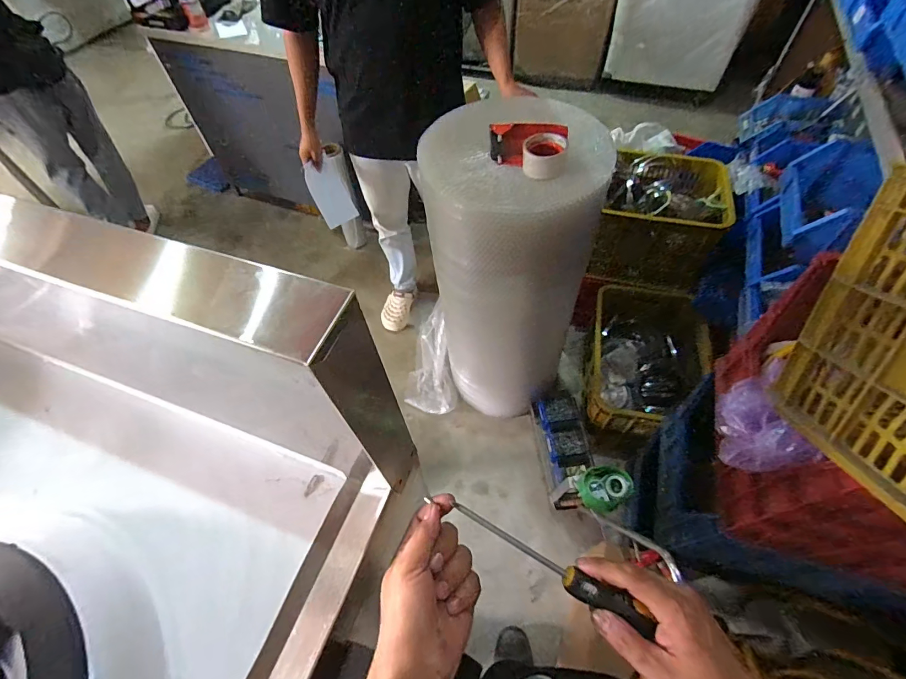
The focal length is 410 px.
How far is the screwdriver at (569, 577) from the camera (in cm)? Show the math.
Opposite edges: (453, 506), (657, 622)
Real span across the view ≈ 21.1 cm
Span in pixels = √((657 − 453)² + (622 − 506)²) = 235 px
Depth = focal length × real span / span in pixels = 410 × 21.1 / 235 = 36.8 cm
